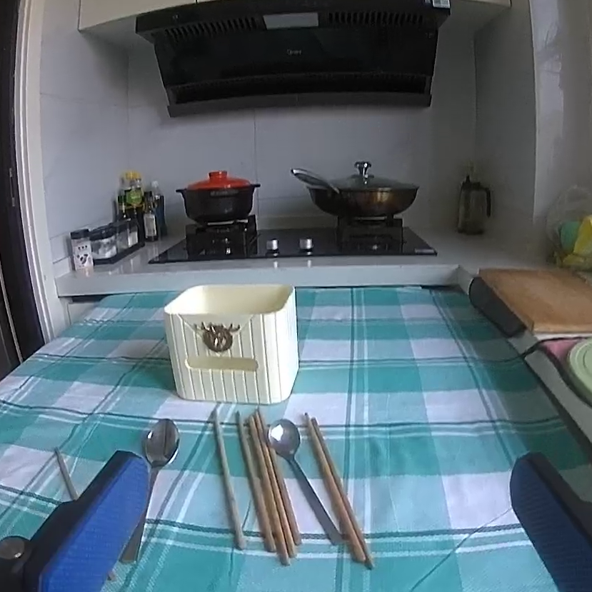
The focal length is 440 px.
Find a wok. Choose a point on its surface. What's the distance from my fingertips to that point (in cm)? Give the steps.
Where the fingertips would meet: at (331, 444), depth: about 12.9 cm
Wok: at (361, 196), depth: about 113.4 cm
Forward = object depth - fingertip depth = 113.4 - 12.9 = 100.5 cm
Right of the fingertips: about 8.9 cm
Down from the fingertips: about -37.5 cm
Total distance = sqrt(forward^2 + right^2 + down^2) = sqrt(100.5^2 + 8.9^2 + (-37.5)^2) = 107.6 cm
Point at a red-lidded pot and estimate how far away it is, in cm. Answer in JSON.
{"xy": [218, 198], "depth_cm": 119.7}
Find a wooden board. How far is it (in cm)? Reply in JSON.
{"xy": [548, 298], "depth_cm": 69.8}
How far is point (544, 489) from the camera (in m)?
0.090
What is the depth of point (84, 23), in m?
0.936
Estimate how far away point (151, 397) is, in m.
0.584
